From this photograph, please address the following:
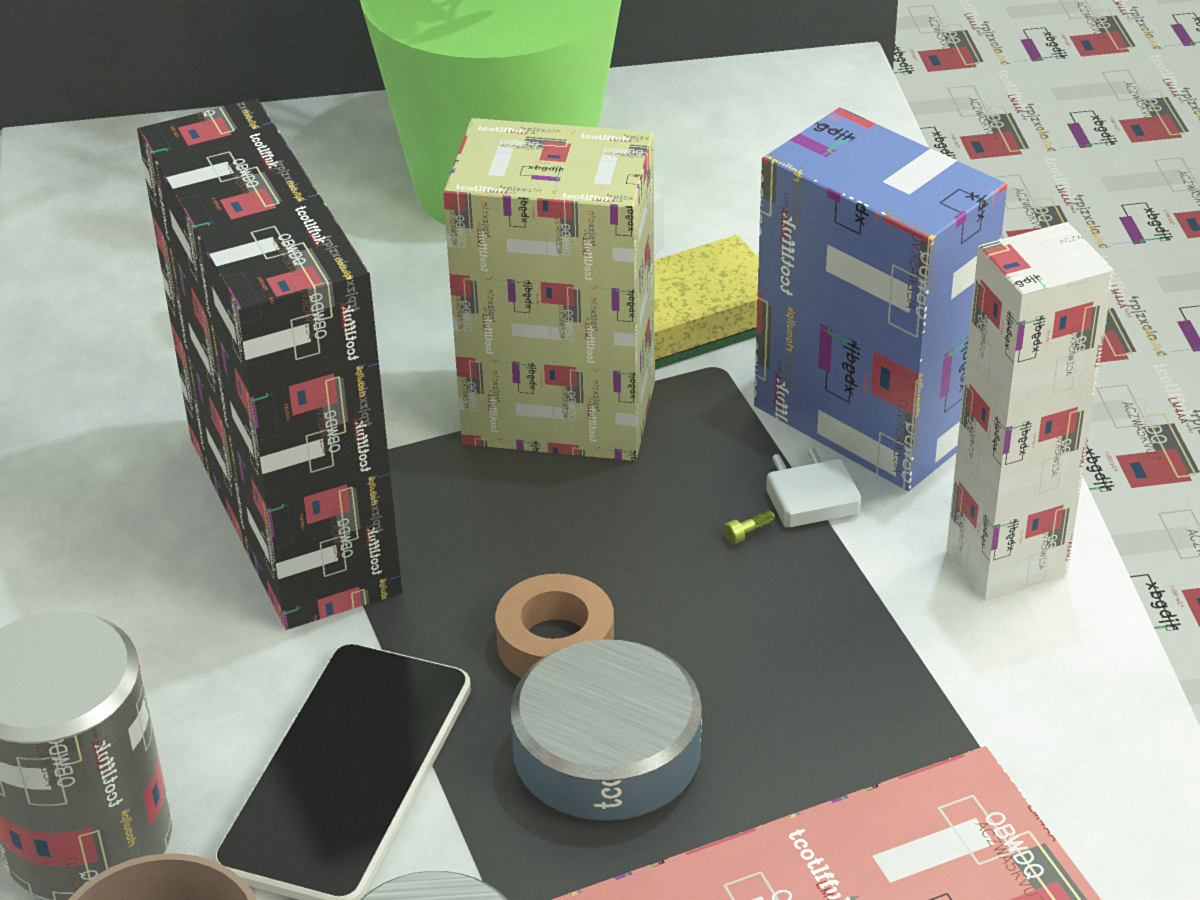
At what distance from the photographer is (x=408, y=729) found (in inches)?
42.56

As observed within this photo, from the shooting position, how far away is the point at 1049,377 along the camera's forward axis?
106.6 centimetres

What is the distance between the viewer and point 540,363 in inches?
47.16

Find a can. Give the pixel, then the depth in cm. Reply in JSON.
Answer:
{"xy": [75, 754], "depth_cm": 95.8}

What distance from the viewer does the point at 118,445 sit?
1.249 meters

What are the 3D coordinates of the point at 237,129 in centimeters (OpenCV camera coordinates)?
(-17.1, -15.1, 111.9)

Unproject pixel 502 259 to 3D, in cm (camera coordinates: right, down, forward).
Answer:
(-4.8, -9.3, 115.9)

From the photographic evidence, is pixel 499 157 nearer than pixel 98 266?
Yes

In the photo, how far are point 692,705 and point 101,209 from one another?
55.7cm

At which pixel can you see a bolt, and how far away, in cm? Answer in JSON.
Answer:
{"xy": [741, 529], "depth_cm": 117.6}

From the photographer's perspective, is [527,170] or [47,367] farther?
[47,367]

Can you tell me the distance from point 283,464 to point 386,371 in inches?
8.74

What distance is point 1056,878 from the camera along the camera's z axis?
1006 mm

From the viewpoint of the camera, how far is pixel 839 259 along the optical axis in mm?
1157

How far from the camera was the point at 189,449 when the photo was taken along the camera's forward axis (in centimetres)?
124.6

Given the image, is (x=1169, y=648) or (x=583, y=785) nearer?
(x=583, y=785)

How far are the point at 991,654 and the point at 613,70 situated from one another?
55.2cm

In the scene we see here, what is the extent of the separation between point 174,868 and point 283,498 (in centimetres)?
21.6

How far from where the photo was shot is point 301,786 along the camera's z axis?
105.6cm
